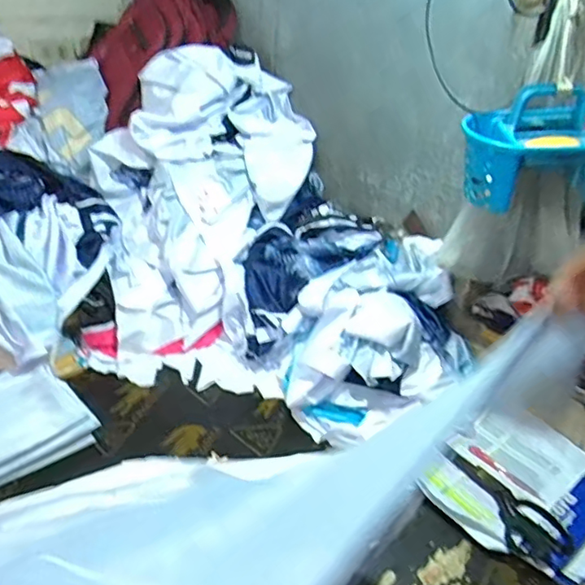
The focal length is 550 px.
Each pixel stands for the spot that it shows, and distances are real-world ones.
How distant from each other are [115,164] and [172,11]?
363 millimetres

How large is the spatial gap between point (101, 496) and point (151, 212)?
0.665 meters

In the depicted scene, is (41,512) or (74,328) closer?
(41,512)

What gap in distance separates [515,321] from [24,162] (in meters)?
0.976

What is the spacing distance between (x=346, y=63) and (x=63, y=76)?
0.671m

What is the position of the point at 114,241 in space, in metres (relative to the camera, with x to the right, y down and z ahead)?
(-0.366, -0.105, 1.156)

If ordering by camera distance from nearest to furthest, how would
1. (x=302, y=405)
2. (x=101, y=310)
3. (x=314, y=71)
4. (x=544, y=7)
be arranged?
(x=544, y=7) → (x=302, y=405) → (x=101, y=310) → (x=314, y=71)

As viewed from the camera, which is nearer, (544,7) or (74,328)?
(544,7)

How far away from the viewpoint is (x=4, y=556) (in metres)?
0.535

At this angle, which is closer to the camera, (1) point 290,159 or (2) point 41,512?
(2) point 41,512

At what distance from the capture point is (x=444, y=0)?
3.035 feet

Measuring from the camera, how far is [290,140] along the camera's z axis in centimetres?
124.1

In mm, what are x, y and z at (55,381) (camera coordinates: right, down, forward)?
(-408, 154, 967)

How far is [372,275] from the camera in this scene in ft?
3.440

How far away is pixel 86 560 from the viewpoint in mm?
441

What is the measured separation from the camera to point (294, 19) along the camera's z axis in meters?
1.192

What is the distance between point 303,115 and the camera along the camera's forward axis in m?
1.266

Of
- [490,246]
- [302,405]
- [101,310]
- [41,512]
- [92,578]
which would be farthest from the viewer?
[101,310]

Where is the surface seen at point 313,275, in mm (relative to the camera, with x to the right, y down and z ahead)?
(43, -33, 1093)

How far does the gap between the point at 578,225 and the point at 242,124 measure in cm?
73.3

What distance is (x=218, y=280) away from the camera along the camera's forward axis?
113.5cm

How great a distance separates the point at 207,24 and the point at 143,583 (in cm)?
127.2

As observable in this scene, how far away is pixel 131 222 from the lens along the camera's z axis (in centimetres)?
121.8
